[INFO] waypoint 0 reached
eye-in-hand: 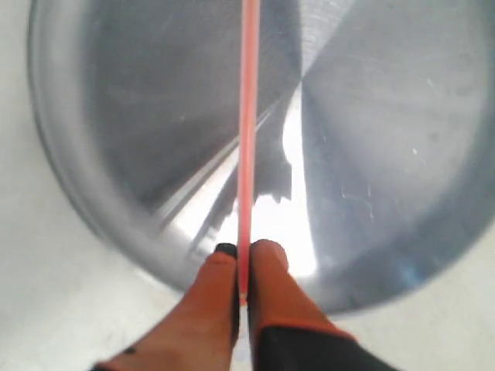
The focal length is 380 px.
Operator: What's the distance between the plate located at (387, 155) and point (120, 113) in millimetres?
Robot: Estimated: 148mm.
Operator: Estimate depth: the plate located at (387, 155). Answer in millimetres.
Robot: The plate located at (387, 155) sits about 217mm away.
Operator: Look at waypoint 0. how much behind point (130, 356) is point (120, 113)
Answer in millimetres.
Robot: Roughly 138mm.
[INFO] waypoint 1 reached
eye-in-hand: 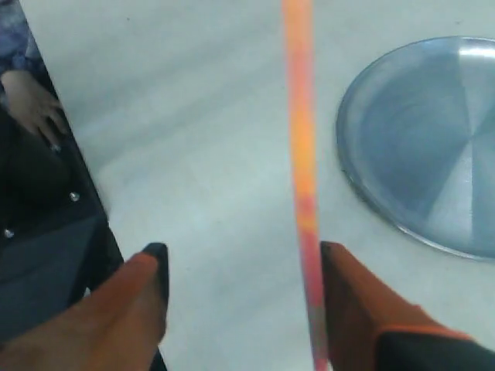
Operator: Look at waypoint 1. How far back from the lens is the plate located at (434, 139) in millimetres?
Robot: It's roughly 398mm from the lens.
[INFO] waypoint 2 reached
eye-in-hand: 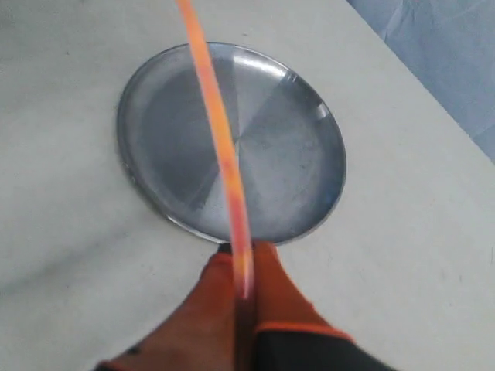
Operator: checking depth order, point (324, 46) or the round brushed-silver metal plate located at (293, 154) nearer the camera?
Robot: the round brushed-silver metal plate located at (293, 154)
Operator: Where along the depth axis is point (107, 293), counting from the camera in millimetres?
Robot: Approximately 315mm.
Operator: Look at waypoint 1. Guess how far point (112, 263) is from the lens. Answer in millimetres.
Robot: Approximately 395mm.
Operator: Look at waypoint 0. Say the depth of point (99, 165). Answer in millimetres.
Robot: Point (99, 165) sits about 199mm away.
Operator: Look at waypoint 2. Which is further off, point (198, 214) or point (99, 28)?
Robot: Point (99, 28) is more distant.
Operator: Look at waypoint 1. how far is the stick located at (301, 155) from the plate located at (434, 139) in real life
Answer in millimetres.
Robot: 137mm
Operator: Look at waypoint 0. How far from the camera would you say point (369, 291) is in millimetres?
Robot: It's about 217mm away.
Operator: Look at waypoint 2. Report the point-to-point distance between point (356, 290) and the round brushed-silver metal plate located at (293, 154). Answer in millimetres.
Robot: Just about 165mm.
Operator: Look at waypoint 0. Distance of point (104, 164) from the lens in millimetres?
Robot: It's about 199mm away.
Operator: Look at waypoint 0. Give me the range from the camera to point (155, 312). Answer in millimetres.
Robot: The camera is 213mm from point (155, 312).
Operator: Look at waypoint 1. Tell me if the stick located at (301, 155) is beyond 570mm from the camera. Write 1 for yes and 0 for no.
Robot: 0
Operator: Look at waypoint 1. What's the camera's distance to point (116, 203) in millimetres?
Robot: Depth: 419mm.
